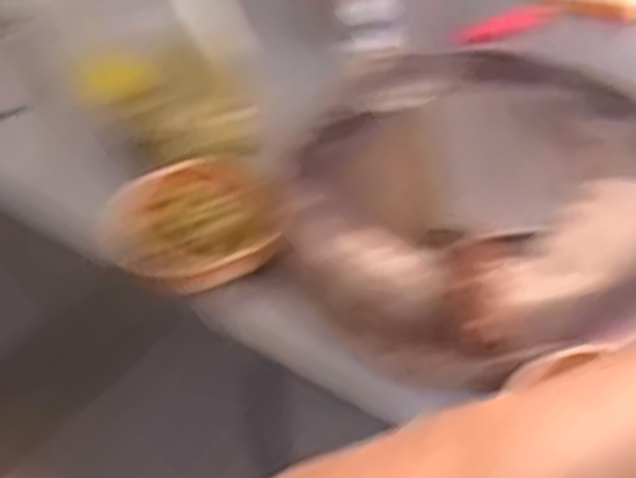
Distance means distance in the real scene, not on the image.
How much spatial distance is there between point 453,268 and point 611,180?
184 millimetres

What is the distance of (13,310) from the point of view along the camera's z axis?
1.470 metres

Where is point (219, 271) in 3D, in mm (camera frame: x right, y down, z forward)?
(-72, 25, 820)

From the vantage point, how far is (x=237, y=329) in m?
0.817

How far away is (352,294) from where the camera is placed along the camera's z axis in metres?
0.805

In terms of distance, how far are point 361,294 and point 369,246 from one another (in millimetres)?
36

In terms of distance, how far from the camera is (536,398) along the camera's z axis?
29.5cm

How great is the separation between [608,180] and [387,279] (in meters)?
0.216

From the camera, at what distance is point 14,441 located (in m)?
1.531

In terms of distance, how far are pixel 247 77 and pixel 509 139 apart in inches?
9.12

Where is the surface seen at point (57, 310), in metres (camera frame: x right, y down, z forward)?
(-0.337, 0.095, 1.454)

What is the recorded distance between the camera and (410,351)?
79.3cm

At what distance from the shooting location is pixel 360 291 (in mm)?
800

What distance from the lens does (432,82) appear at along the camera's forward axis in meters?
0.959

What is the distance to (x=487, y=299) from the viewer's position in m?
0.767

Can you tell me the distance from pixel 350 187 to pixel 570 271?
18.7 centimetres

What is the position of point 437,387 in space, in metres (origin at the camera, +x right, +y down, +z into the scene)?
(0.088, 0.109, 0.792)

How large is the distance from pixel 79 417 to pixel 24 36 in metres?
0.632
